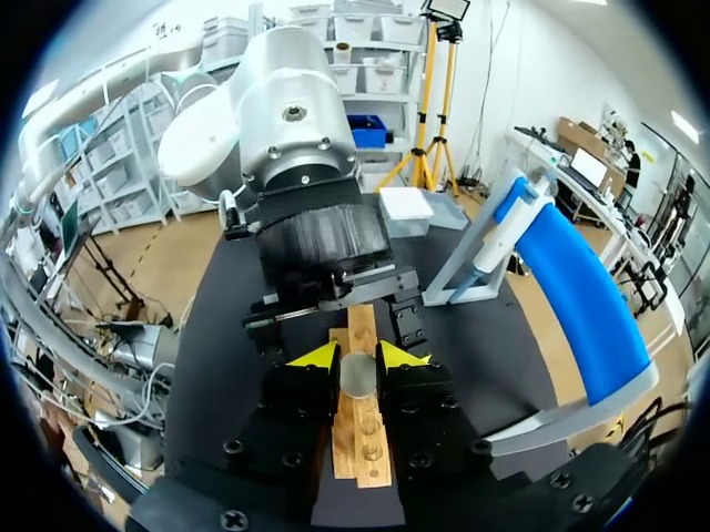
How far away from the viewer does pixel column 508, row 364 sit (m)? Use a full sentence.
The distance from the camera to pixel column 508, row 364 comes out to 0.32 meters.
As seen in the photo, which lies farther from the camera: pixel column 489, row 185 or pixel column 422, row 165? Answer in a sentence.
Comparing pixel column 489, row 185 with pixel column 422, row 165, the object at greater depth is pixel column 489, row 185.
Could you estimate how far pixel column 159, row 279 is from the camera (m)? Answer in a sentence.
Seen from the camera, pixel column 159, row 279 lies at a depth of 1.38 meters.
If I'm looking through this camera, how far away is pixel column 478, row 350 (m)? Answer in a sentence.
Seen from the camera, pixel column 478, row 350 lies at a depth of 0.35 meters.
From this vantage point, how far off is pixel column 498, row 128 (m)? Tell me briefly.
The scene depth at pixel column 498, row 128 is 1.96 meters.
